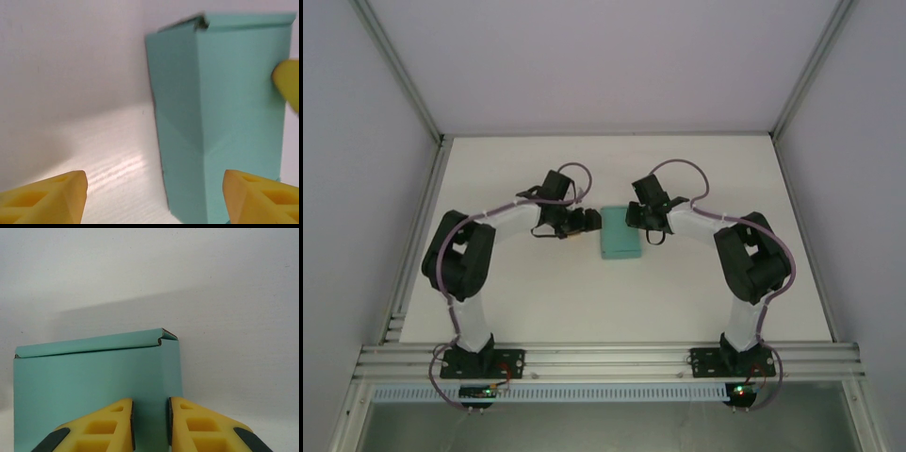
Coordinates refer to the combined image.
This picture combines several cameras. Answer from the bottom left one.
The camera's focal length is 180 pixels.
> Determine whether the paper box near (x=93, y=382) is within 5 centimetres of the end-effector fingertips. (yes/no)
yes
